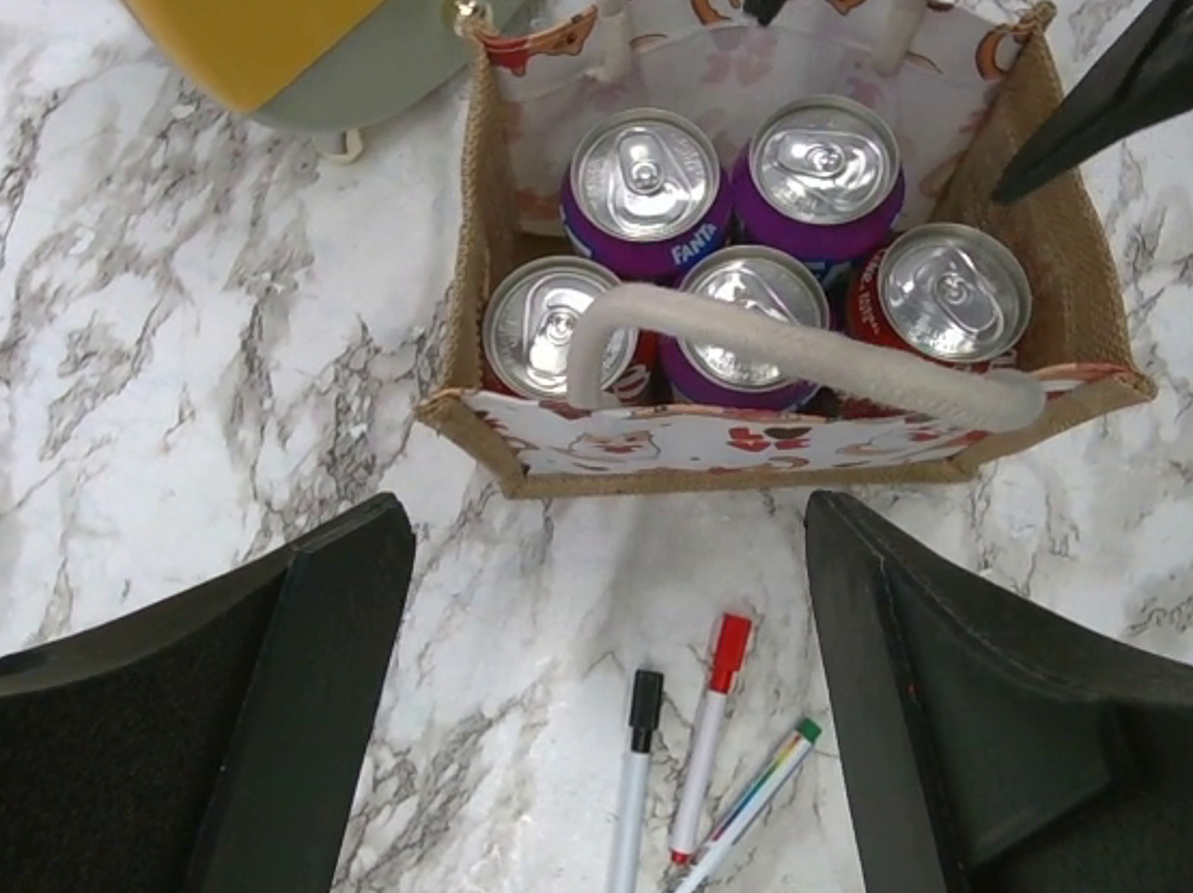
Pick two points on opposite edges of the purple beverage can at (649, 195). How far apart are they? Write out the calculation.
Real size ≈ 6.2 cm
Edges: (563, 195), (731, 195)
Size in pixels = 731 - 563 = 168 px
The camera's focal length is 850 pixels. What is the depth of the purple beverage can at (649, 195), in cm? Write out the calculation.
Depth = focal length · real size / size in pixels = 850 · 6.2 / 168 = 31.4 cm
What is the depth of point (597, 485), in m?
0.388
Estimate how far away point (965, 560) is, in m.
0.385
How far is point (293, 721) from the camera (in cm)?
10.1
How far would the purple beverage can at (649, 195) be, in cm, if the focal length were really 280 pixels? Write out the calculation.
Depth = focal length · real size / size in pixels = 280 · 6.2 / 168 = 10.3 cm
